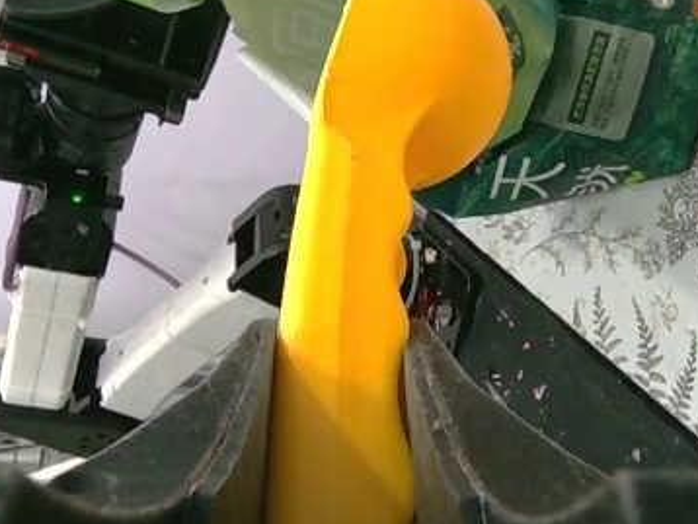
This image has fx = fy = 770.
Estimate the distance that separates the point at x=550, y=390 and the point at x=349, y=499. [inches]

Approx. 13.0 in.

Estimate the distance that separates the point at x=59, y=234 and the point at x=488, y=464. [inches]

Approx. 18.1 in.

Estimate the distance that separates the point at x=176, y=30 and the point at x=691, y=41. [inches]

Approx. 9.2 in.

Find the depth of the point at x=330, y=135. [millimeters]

Approx. 162 mm.

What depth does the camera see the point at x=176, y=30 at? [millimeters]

Approx. 371 mm.

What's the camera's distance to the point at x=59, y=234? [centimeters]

Approx. 49.3 cm.

